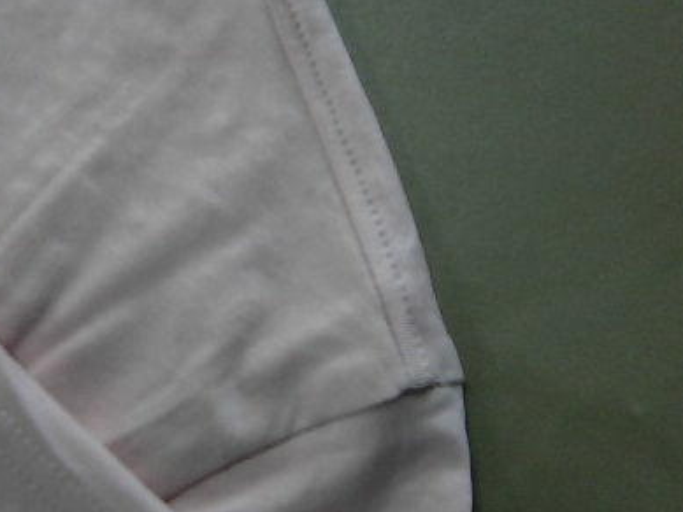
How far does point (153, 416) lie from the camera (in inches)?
6.11

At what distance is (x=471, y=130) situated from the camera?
0.532 ft

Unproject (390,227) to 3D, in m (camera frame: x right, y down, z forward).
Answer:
(0.009, -0.006, 0.159)

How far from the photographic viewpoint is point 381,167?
16.1cm

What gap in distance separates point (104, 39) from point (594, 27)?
9.9cm

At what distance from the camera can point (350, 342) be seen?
157 mm

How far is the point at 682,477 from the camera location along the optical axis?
6.18 inches

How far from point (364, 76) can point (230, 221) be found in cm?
4.0

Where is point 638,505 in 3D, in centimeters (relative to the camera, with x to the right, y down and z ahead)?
(5.4, 4.5, 15.6)

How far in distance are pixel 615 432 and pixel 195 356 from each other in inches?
3.13

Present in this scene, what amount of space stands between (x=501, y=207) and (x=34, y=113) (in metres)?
0.096

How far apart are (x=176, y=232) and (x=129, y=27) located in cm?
4.4

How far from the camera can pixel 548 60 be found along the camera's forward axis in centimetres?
16.4

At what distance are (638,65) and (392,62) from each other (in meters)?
0.048

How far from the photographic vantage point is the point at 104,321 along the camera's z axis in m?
0.157

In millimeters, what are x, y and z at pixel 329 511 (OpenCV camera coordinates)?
(-2, 48, 154)

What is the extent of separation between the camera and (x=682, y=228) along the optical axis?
0.528 ft

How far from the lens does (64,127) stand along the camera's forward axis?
16.0 centimetres
